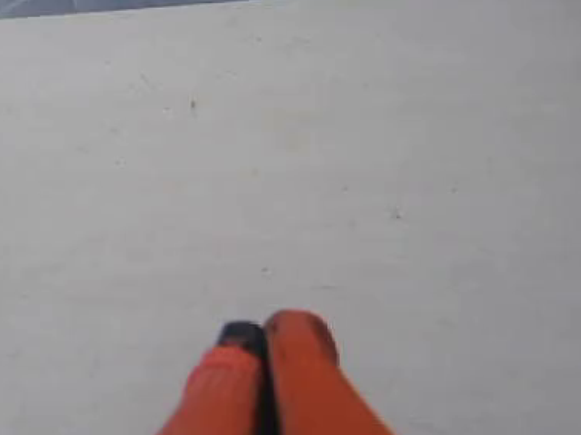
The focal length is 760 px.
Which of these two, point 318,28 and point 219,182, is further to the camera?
point 318,28

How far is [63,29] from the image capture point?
0.642 metres

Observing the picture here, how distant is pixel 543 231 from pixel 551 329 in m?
0.068

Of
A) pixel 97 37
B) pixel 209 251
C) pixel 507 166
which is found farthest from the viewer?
pixel 97 37

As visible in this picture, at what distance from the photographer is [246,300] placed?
373 mm

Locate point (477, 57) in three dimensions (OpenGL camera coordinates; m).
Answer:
(0.135, 0.116, -0.549)

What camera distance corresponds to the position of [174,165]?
470mm

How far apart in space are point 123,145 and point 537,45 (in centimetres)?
30.6

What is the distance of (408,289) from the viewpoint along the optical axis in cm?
37.3

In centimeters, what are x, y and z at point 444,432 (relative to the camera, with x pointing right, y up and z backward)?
(6.1, -8.5, -31.0)

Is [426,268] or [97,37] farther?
[97,37]

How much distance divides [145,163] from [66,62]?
174 mm

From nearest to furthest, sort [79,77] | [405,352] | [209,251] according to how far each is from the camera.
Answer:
[405,352]
[209,251]
[79,77]

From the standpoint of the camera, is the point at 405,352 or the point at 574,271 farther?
the point at 574,271

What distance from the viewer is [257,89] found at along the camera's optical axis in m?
0.536

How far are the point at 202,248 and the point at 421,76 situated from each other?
222mm

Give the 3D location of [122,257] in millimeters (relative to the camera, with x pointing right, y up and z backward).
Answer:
(-90, -21, -405)

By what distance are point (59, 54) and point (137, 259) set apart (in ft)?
0.907

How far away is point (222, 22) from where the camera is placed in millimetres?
632

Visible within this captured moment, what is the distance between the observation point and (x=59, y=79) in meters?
0.572

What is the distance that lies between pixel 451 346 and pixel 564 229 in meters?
0.102

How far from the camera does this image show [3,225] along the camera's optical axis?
1.427 feet

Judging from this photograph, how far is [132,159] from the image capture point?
1.573 ft
